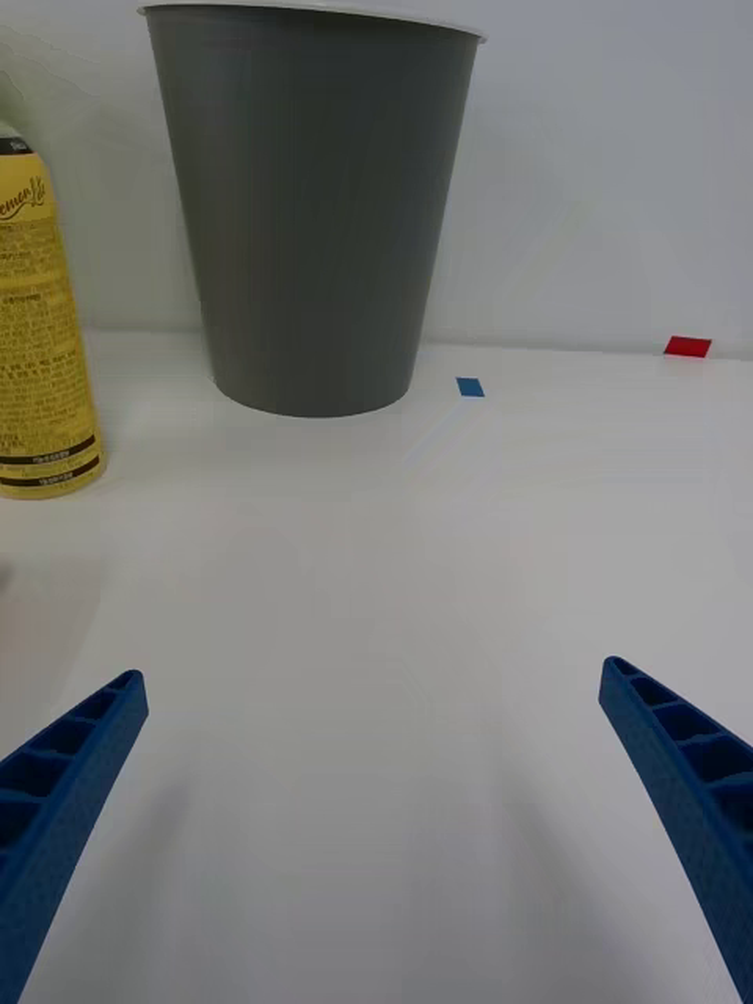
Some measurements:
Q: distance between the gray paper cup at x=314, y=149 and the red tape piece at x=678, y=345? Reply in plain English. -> The gray paper cup at x=314, y=149 and the red tape piece at x=678, y=345 sit about 44.0 cm from each other.
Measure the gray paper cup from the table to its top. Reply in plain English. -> The gray paper cup rises 22.4 cm from the table.
